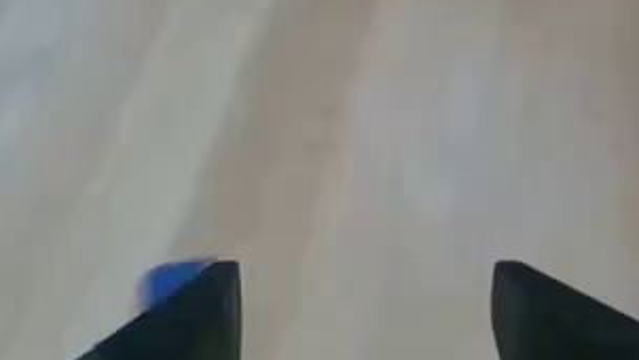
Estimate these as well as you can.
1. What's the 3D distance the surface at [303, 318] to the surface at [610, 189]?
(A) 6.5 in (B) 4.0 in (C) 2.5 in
B
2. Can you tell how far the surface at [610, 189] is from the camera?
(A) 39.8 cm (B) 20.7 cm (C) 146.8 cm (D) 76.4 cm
B
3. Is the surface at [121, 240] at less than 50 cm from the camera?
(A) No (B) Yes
B
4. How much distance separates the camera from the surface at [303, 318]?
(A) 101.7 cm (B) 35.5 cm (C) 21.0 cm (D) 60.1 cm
C
